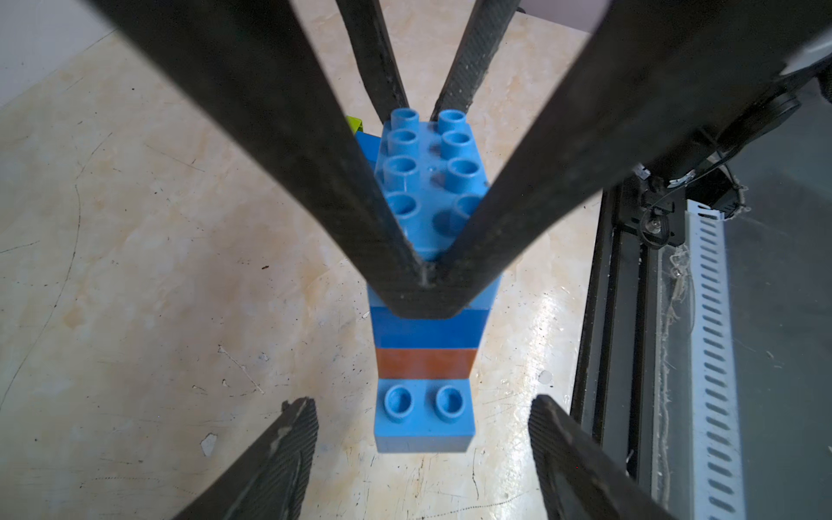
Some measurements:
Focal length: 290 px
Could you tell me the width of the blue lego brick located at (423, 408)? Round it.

About 3 cm, judging by the image.

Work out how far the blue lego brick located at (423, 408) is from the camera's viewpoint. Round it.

It's about 9 cm away.

